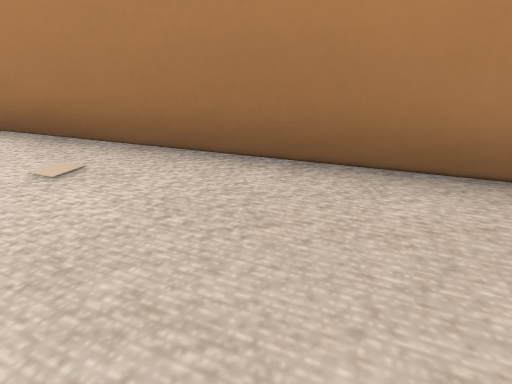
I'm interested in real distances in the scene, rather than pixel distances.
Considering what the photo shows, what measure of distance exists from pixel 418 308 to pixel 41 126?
1.196ft

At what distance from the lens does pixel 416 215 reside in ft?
0.451

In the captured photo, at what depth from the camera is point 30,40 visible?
277 mm

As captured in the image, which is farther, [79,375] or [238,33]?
[238,33]

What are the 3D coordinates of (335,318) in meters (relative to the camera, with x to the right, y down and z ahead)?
(0.022, 0.035, 0.084)

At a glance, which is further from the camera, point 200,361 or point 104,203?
point 104,203

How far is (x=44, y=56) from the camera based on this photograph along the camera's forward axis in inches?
10.92

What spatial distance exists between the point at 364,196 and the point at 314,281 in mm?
75

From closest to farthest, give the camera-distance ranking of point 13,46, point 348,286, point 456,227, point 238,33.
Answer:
point 348,286 < point 456,227 < point 238,33 < point 13,46

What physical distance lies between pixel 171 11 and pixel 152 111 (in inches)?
2.94

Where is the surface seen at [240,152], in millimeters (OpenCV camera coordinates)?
(-12, -29, 230)

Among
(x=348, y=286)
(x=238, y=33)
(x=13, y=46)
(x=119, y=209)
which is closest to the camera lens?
(x=348, y=286)

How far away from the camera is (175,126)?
0.246 m

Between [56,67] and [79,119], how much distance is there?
4.7 centimetres

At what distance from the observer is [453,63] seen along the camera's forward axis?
15.8 cm

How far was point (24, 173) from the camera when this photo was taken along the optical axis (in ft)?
0.682

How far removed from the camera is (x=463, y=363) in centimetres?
7.1

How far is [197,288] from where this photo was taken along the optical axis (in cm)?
9.7

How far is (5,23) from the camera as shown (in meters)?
0.283

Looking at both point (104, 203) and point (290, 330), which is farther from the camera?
point (104, 203)

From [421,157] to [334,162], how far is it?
0.166 feet

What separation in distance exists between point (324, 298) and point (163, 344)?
0.046 meters

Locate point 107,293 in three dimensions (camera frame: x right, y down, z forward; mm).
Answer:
(-46, 32, 96)
